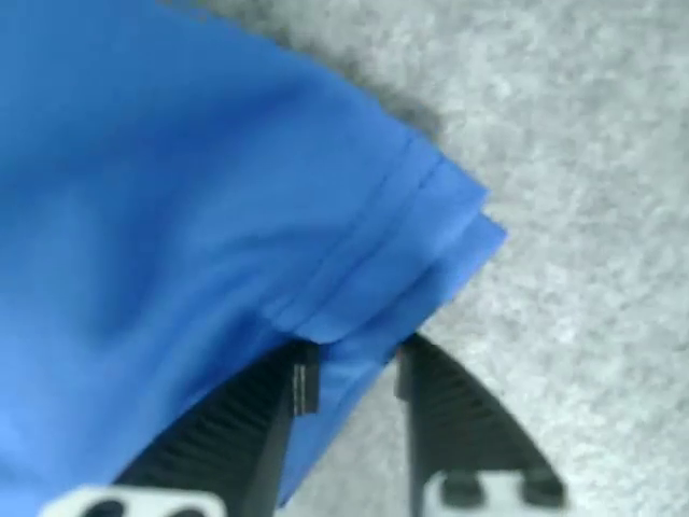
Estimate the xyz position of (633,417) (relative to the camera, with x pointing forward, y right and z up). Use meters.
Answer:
(0.140, 0.086, -0.047)

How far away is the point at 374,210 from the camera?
0.361 ft

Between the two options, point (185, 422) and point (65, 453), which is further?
point (65, 453)

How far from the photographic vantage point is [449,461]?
85 millimetres

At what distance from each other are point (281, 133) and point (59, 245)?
56 mm

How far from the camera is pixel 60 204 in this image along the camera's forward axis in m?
0.107

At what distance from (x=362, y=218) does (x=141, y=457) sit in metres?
0.064

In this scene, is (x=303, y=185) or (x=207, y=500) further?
(x=303, y=185)

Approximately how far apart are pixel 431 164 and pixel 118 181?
6.8cm

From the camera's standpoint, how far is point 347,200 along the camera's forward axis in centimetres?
10.9

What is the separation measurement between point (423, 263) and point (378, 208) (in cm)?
1.8

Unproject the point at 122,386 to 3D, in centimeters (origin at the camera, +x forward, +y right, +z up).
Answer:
(12.6, -5.4, -3.4)

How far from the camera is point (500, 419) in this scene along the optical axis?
0.095m

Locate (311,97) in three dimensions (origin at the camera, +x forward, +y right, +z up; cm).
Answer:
(9.9, -0.5, 3.2)

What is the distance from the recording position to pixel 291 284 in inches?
4.66

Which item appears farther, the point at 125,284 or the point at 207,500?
the point at 125,284

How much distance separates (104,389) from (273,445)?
0.054m

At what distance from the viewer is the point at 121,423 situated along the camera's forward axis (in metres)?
0.130

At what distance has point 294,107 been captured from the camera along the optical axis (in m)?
0.100

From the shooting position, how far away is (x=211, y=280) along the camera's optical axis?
0.386 feet
